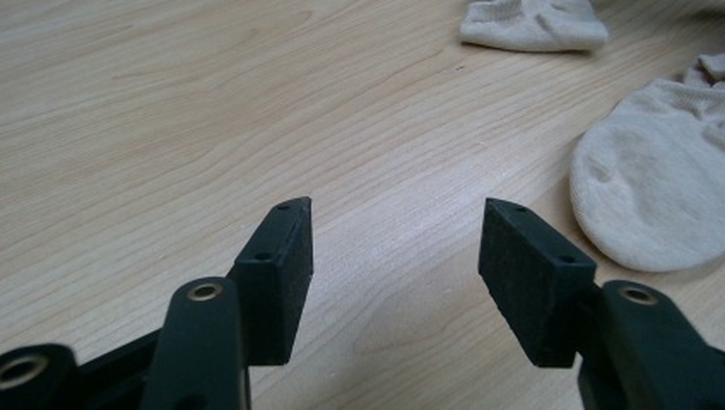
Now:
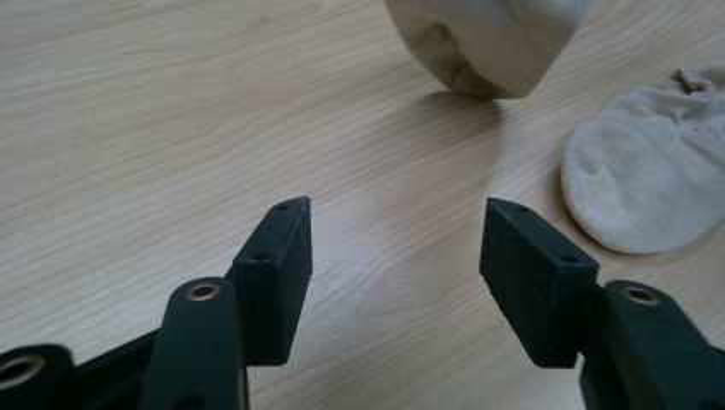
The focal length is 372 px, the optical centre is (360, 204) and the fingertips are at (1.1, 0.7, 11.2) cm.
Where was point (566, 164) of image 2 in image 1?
[575, 174]
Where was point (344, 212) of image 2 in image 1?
[339, 238]
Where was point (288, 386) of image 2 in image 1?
out of view
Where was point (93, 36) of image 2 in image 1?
[84, 62]
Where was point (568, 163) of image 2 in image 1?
[577, 172]
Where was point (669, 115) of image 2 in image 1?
[690, 110]
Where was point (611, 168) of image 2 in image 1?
[626, 175]
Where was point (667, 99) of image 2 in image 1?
[687, 93]
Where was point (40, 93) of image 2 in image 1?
[32, 125]
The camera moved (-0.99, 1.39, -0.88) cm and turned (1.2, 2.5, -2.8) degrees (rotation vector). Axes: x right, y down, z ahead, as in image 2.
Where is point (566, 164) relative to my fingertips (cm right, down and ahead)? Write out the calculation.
In image 1: (575, 174)
Lens distortion: small
Without the rotation = (575, 174) rotated by (-1.2, -2.5, 2.8) degrees = (555, 192)
Parallax in y = 192 − 164 = 28 px
Pixels from centre = 192 − 204 = -12 px
Depth = (focal length × move down − pixels from centre × move ahead) ÷ parallax = (372 × 1.39 − (-12) × (-0.88)) ÷ 28 = (517.08 − 10.56) ÷ 28 = 506.52 ÷ 28 = 18.1 cm
Right of the camera = (x − centre x) × depth ÷ focal length = (566 − 360) × 18.1 ÷ 372 = 10.0 cm
Down from the camera = (y − centre y) × depth ÷ focal length = (164 − 204) × 18.1 ÷ 372 = -1.9 cm
Offset = (right, down, depth) − fingertips = (10.0, -1.9, 18.1) − (1.1, 0.7, 11.2) = (8.9, -2.6, 6.9) cm
Between the fingers? no
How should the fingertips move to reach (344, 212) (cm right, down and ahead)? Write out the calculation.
In image 1: (339, 238)
Lens distortion: small
Without the rotation = (339, 238) rotated by (-1.2, -2.5, 2.8) degrees = (321, 245)
Parallax in y = 245 − 212 = 33 px
Pixels from centre = 245 − 204 = 41 px
Depth = (focal length × move down − pixels from centre × move ahead) ÷ parallax = (372 × 1.39 − 41 × (-0.88)) ÷ 33 = (517.08 − (-36.08)) ÷ 33 = 553.16 ÷ 33 = 16.8 cm
Right of the camera = (x − centre x) × depth ÷ focal length = (344 − 360) × 16.8 ÷ 372 = -0.7 cm
Down from the camera = (y − centre y) × depth ÷ focal length = (212 − 204) × 16.8 ÷ 372 = 0.4 cm
Offset = (right, down, depth) − fingertips = (-0.7, 0.4, 16.8) − (1.1, 0.7, 11.2) = (-1.8, -0.3, 5.6) cm
Between the fingers? no
